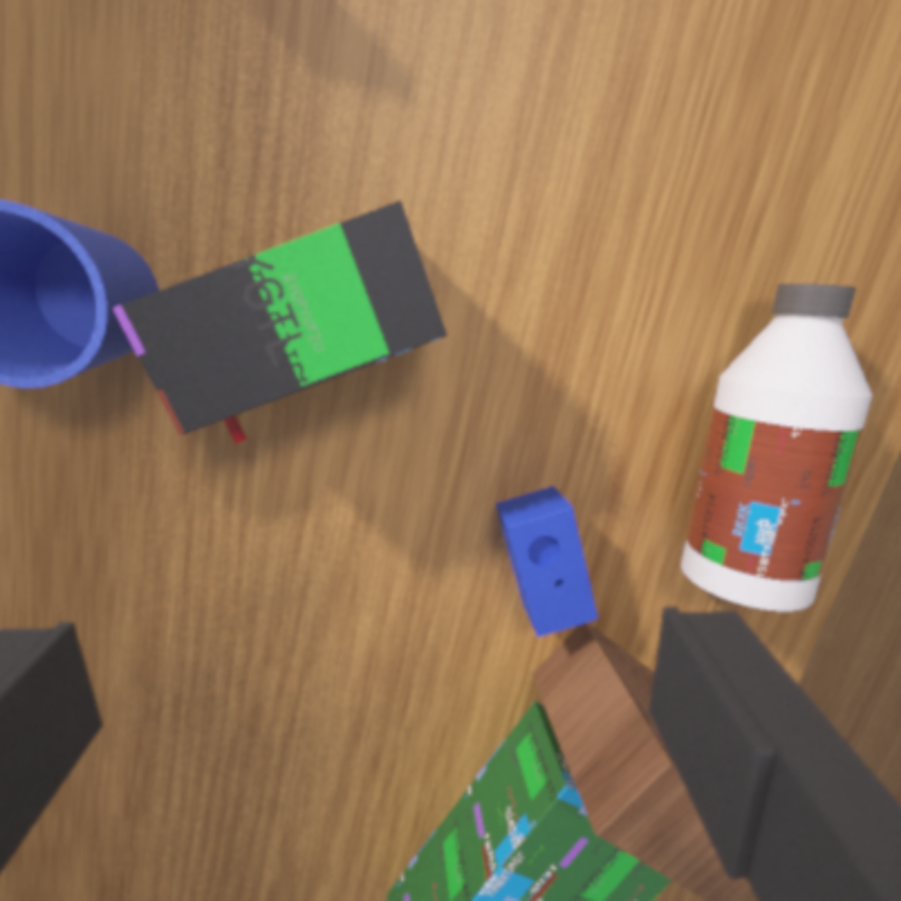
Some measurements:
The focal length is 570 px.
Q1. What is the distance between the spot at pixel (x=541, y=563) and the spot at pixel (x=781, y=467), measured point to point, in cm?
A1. 11 centimeters.

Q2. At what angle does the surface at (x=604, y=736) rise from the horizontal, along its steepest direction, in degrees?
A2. 90 deg.

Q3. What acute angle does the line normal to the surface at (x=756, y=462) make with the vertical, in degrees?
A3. 50 deg.

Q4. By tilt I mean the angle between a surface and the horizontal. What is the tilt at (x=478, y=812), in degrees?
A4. 90 deg.

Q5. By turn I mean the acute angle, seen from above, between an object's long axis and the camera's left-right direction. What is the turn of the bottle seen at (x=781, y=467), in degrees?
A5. 86 deg.

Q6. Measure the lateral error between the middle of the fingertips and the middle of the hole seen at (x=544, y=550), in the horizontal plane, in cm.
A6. 10 centimeters.

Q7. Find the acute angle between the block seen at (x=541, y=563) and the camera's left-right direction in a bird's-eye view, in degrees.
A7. 74 deg.

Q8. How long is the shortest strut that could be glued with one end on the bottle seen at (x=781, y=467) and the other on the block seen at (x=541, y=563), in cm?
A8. 5 centimeters.

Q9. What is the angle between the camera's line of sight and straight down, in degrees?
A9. 17 deg.

